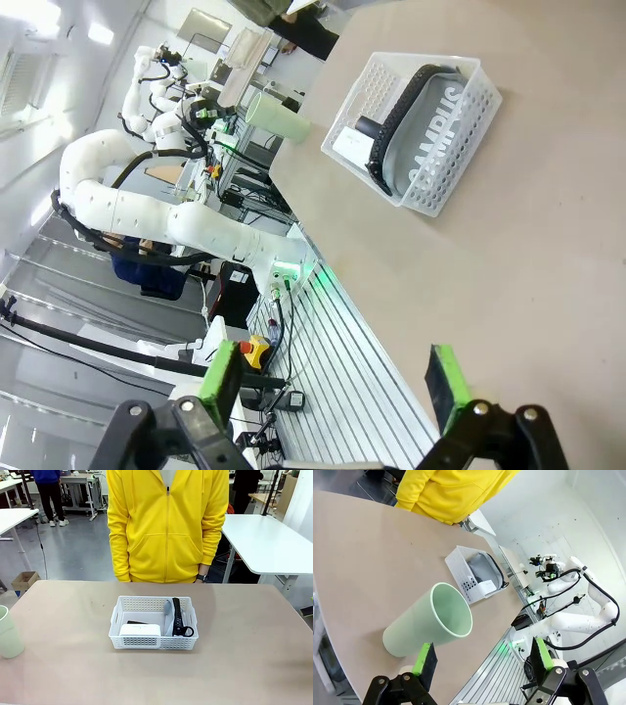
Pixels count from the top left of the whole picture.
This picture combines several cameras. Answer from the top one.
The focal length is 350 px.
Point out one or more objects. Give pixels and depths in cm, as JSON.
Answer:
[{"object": "grey pouch", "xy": [430, 118], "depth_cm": 43.2}]

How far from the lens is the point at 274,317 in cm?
103.9

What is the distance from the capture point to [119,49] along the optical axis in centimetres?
370.1

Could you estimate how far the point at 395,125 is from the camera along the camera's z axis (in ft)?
1.38

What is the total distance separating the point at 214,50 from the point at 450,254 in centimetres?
421.5

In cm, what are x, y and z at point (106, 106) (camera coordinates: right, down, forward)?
(-295.5, -193.4, 420.7)

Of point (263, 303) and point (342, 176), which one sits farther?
point (263, 303)

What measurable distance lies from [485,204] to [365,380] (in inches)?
16.83

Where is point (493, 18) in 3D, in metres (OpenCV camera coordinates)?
(0.294, -0.366, 0.446)

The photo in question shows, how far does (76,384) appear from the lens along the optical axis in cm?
235.8

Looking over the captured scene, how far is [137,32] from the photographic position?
388.7 centimetres

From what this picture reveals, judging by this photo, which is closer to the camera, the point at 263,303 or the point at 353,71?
the point at 353,71

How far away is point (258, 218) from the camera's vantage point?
2.61 metres

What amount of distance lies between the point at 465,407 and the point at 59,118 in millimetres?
3971

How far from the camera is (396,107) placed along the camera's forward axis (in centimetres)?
42.3

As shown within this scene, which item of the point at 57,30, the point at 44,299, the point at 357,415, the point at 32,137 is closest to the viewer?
the point at 357,415

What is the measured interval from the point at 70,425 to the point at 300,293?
8.488 feet

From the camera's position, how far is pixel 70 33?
2.15 metres
